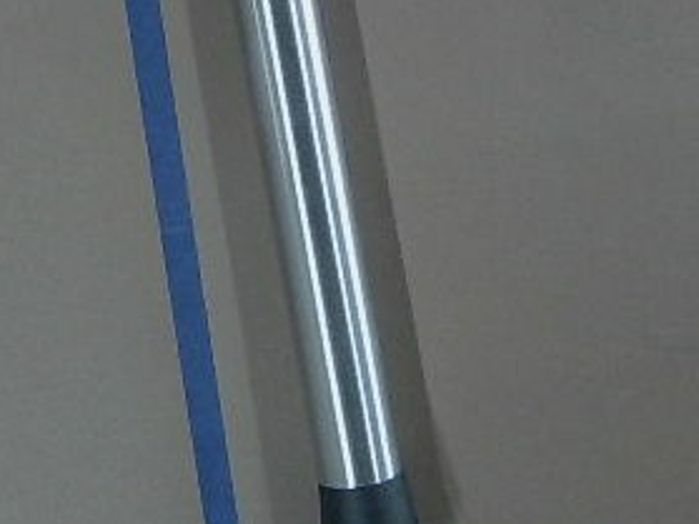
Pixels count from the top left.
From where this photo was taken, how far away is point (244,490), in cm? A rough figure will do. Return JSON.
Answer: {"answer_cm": 36}
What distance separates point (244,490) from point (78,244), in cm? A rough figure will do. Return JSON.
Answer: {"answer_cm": 9}
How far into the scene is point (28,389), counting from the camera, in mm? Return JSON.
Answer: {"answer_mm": 345}
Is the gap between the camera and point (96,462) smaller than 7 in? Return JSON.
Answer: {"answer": false}
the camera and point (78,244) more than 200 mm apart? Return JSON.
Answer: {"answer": true}
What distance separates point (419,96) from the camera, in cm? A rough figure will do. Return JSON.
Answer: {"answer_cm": 35}
